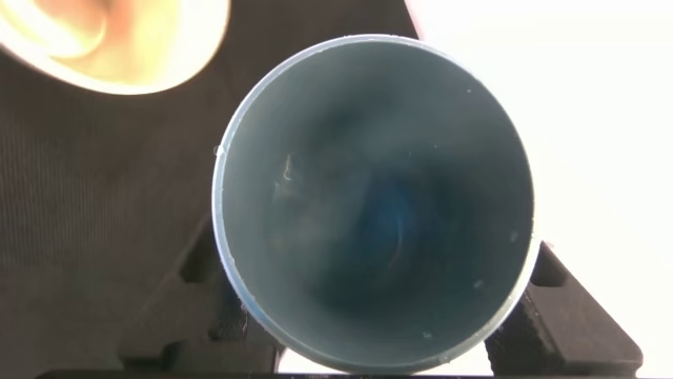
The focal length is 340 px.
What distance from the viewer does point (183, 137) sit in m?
0.24

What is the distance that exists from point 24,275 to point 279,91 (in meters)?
0.20

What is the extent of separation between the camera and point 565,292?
7.8cm

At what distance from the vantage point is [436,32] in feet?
1.47

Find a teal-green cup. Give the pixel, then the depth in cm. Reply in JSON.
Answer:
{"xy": [373, 200], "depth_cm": 14.0}

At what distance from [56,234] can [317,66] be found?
201 millimetres

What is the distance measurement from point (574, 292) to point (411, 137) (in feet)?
0.19

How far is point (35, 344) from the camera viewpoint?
0.20m

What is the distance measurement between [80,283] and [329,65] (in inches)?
8.64

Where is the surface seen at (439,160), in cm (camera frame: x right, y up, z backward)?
(3.3, 1.0, -10.6)

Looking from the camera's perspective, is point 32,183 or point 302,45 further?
point 302,45

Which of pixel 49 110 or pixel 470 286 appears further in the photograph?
pixel 49 110

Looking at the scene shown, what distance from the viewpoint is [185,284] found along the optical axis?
7.8 cm

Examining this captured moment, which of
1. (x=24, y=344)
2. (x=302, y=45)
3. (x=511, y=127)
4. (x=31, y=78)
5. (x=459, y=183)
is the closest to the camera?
(x=511, y=127)

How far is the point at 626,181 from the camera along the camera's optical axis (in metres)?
0.41

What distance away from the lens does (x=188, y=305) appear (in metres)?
0.07

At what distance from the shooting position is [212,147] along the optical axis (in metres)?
0.25

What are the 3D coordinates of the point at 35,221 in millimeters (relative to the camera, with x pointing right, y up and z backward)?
(-165, -16, -186)
